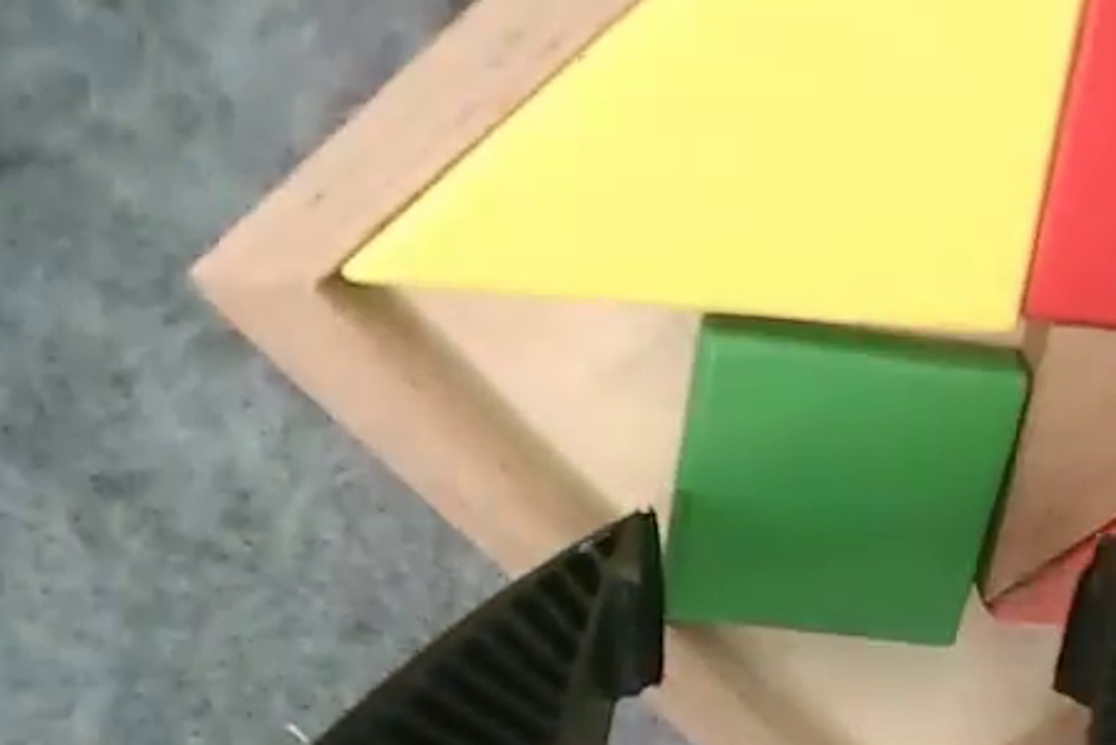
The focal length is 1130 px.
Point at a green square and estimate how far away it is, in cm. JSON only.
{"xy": [845, 454], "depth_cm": 12.6}
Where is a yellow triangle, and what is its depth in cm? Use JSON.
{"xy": [805, 135], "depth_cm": 11.2}
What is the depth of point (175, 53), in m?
0.12
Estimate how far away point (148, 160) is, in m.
0.12
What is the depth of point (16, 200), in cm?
12.5
